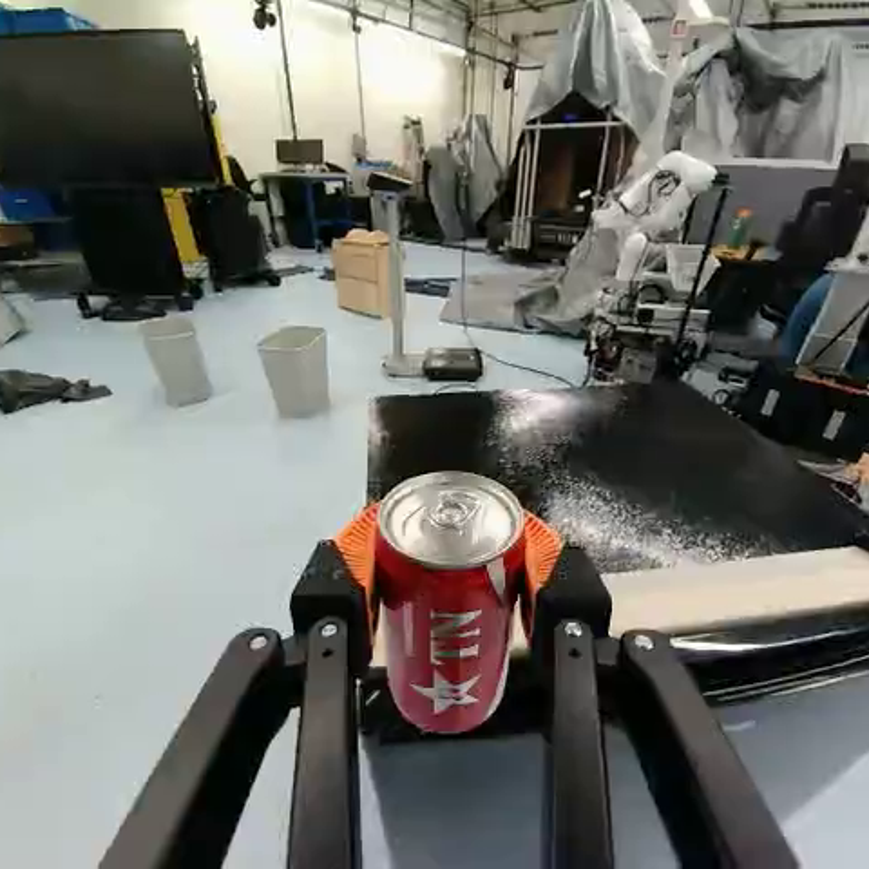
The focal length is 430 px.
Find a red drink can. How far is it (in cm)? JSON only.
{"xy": [440, 638], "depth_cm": 16.9}
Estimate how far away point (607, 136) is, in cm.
433.0
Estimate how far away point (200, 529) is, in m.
1.473
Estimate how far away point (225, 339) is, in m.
3.124
